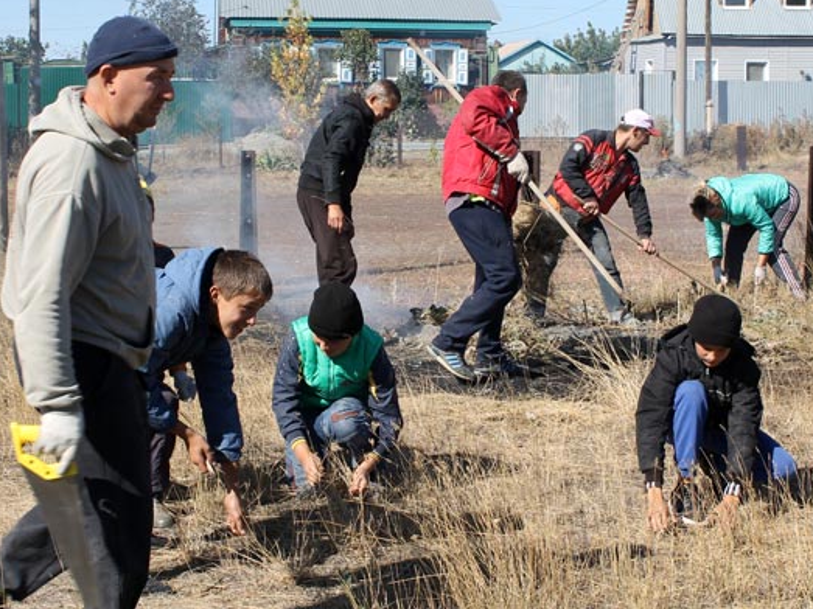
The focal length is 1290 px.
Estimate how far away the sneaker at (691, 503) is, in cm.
447.7
